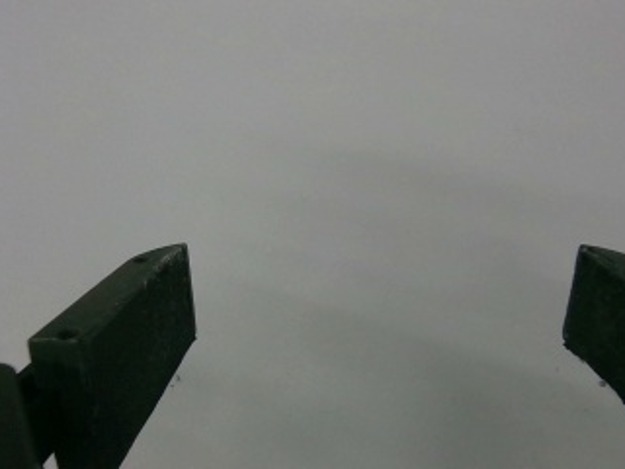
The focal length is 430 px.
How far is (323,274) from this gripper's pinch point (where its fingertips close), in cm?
3.4

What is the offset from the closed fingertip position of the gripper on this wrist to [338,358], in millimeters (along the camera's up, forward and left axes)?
(-31, 15, 8)

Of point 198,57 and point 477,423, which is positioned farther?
point 198,57

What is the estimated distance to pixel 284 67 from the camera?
0.677 ft

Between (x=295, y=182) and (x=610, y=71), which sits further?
(x=610, y=71)

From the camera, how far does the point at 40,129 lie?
0.190 metres

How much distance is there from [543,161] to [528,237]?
4.0 centimetres

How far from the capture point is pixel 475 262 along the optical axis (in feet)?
0.465

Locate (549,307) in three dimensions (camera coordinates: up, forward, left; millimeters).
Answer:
(-24, 131, -77)

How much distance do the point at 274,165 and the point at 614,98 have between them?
0.516 ft

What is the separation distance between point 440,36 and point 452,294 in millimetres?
148

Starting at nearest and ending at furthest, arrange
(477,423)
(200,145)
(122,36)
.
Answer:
(477,423) < (200,145) < (122,36)

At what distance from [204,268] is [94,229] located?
0.045m

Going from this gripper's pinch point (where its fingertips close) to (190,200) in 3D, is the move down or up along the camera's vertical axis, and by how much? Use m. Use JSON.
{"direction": "up", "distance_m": 0.019}

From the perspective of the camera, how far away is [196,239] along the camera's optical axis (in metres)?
0.154

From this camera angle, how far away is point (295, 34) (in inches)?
8.72

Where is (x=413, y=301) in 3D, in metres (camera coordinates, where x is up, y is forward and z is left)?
(-0.022, 0.135, -0.033)

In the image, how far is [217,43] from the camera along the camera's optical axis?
0.721 ft

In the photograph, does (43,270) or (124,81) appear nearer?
(43,270)

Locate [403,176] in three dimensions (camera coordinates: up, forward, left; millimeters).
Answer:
(23, 165, -36)

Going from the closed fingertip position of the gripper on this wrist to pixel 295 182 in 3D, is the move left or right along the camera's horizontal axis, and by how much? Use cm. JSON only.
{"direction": "left", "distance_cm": 2.3}

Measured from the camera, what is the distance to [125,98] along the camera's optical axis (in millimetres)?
199

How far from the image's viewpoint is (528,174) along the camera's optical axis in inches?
6.37

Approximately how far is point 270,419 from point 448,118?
139 millimetres

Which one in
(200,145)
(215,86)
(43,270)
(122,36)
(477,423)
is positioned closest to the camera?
(477,423)

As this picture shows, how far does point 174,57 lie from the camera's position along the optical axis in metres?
0.215

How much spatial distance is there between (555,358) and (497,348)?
17 mm
